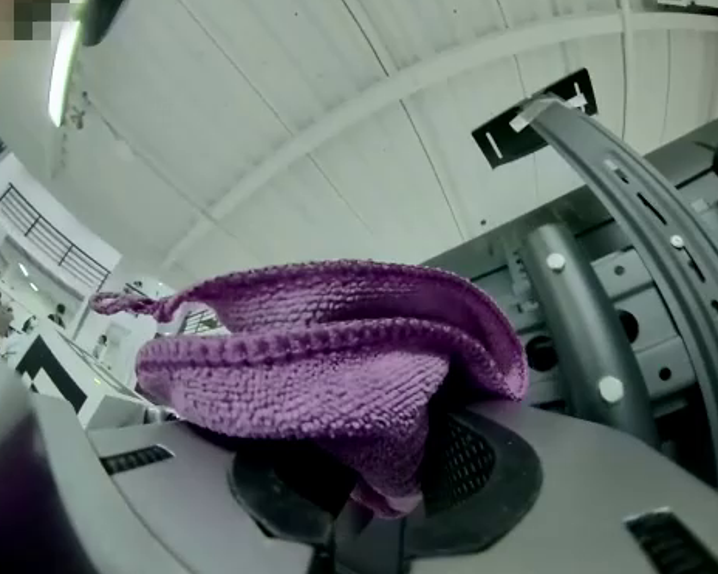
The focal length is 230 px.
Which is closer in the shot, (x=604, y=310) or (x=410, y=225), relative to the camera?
(x=604, y=310)

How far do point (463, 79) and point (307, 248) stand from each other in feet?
6.246

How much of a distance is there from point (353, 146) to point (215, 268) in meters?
2.263

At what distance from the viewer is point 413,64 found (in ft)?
3.027

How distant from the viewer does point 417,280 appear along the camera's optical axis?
7.6 cm

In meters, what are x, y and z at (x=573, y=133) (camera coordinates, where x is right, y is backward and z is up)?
(0.267, -0.185, 0.194)

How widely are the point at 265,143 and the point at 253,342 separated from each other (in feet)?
5.956

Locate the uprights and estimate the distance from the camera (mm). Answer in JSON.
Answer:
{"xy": [591, 317], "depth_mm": 103}

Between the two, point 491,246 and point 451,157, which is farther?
point 451,157

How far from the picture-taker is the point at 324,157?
1485mm

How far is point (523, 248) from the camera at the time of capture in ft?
0.536

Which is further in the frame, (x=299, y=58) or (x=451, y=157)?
(x=451, y=157)

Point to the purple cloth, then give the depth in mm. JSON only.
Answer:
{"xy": [321, 348], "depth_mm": 67}

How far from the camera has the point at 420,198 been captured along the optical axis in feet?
5.502

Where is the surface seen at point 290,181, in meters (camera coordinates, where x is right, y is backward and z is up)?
(-0.544, -1.682, 0.793)

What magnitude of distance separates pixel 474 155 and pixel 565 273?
1.602m

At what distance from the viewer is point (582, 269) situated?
12.0cm

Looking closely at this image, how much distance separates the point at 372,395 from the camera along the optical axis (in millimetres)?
67

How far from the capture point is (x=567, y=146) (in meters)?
0.190
